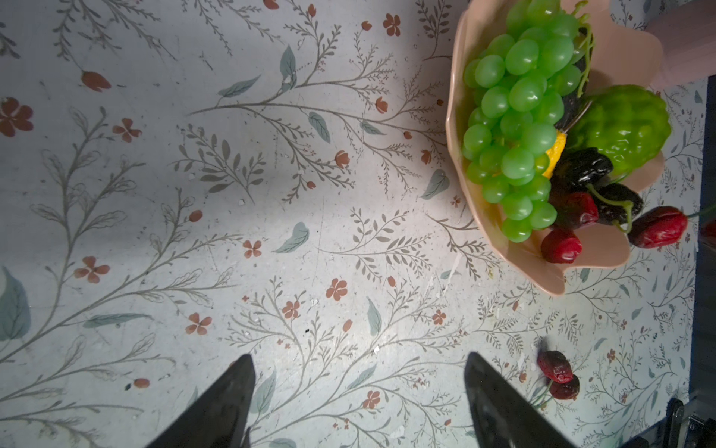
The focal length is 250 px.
how far is it the spot at [205, 182] to the spot at [480, 176]
Answer in cm.
The segment joining the spot at [205, 182] and the spot at [480, 176] has a length of 18.6 centimetres.
How far back from the lens is the spot at [74, 366]? Answer in cm.
Looking through the camera, the spot at [74, 366] is about 14.0 centimetres away.
What is the true 3D distance from the spot at [211, 283] to the spot at [74, 366]? Answer in cm.
The distance from the spot at [211, 283] to the spot at [74, 366] is 7.7 centimetres.
